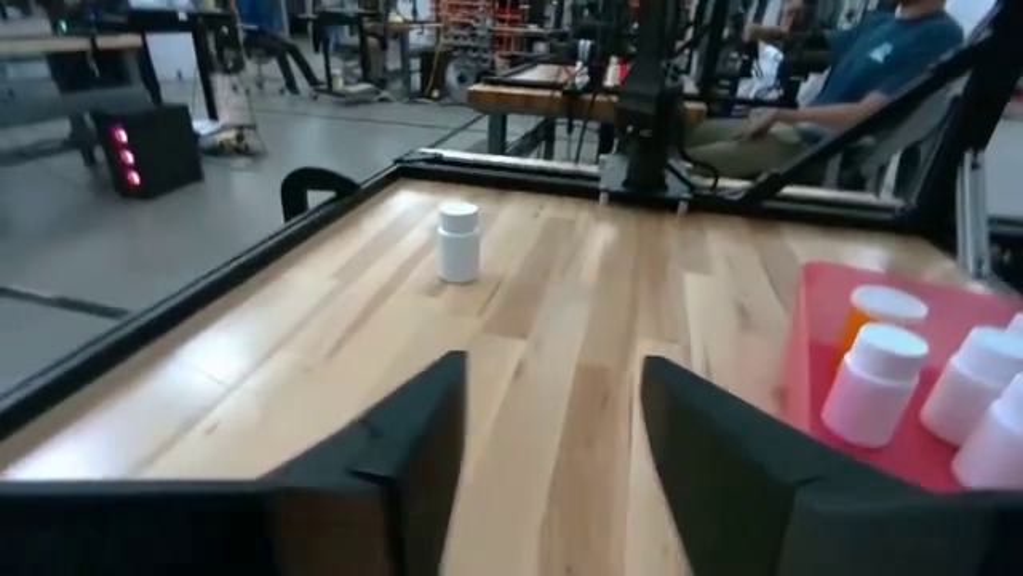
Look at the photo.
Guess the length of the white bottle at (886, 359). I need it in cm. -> 7.8 cm
